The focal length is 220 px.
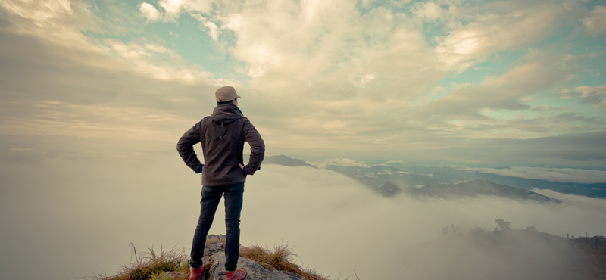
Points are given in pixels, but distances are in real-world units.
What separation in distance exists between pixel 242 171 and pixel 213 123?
3.50 ft

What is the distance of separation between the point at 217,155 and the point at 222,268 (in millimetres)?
2264

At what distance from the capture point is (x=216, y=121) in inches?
161

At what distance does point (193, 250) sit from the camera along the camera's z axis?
4035mm

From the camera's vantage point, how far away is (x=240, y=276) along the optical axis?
405cm

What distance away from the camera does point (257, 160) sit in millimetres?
4086

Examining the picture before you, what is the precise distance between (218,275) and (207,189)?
5.47 feet

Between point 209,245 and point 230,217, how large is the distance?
2676mm

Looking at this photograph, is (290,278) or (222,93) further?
(290,278)

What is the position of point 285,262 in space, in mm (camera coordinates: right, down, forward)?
(-460, 3178, 5559)

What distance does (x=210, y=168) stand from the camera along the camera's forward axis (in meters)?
4.11

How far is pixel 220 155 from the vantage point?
4.08 m

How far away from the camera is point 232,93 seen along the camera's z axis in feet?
14.3

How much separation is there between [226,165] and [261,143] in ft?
2.57

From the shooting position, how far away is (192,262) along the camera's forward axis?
4137mm

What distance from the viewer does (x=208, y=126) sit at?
4.20 meters

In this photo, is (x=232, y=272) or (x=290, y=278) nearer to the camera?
(x=232, y=272)

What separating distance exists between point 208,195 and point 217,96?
6.33ft

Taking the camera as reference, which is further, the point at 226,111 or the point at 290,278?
the point at 290,278

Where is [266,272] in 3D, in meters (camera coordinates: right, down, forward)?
(-0.82, 2.95, 4.81)

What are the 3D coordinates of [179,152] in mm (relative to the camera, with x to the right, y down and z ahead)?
(-2555, 259, 4469)
